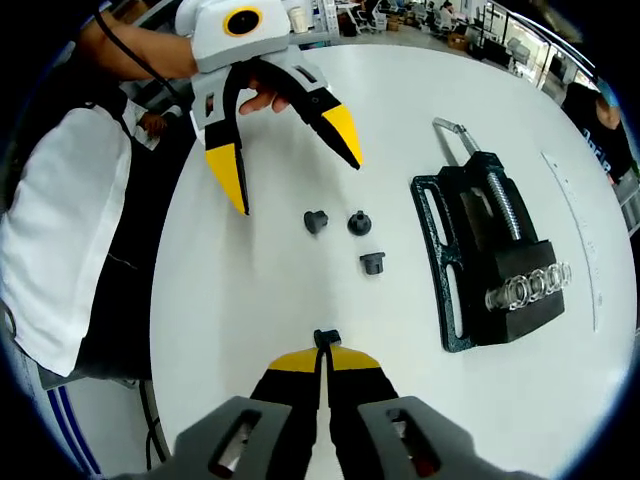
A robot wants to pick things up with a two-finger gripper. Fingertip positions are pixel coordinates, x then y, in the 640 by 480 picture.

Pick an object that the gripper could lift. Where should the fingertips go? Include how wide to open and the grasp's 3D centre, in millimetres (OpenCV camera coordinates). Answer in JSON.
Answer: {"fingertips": [[348, 242], [372, 209]], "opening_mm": 35, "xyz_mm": [31, -18, 167]}

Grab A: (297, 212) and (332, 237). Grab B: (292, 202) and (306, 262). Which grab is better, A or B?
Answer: A

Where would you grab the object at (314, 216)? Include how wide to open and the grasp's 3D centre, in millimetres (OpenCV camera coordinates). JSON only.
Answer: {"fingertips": [[314, 196], [319, 257]], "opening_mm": 57, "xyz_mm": [-5, -20, 173]}

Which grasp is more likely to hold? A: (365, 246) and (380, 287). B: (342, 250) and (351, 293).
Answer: A

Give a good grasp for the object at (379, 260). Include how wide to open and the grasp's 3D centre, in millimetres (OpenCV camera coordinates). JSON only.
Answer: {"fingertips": [[369, 243], [375, 290]], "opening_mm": 37, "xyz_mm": [37, 14, 154]}

